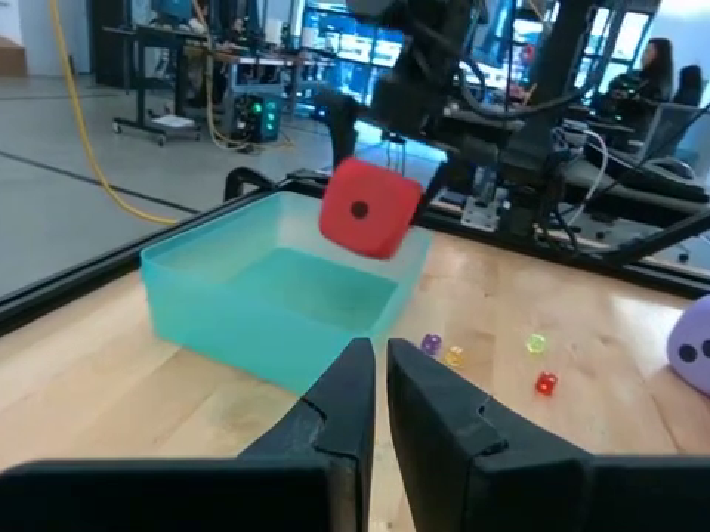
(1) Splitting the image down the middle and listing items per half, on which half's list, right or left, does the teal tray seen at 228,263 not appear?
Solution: Right.
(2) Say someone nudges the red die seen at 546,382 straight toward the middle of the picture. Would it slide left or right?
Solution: Left.
